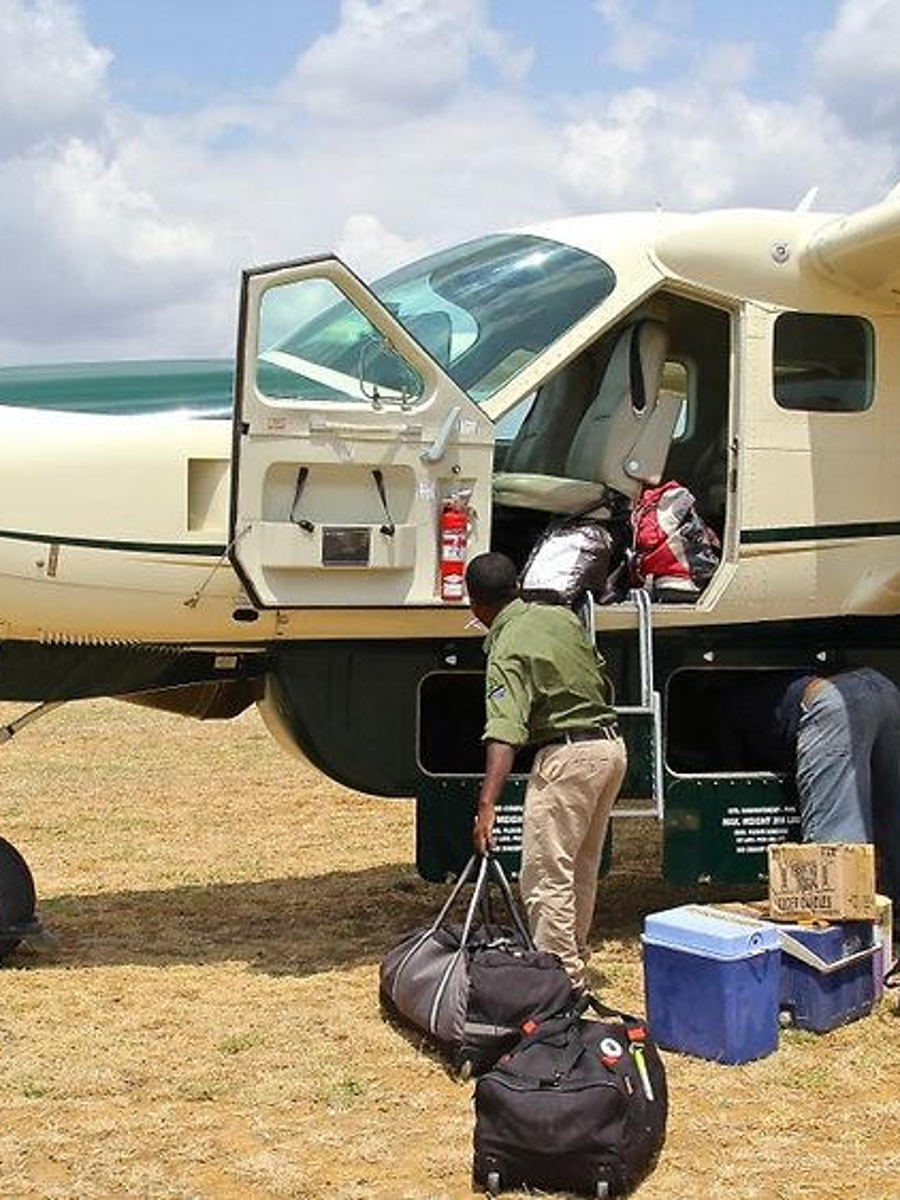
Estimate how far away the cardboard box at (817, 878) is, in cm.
571.9
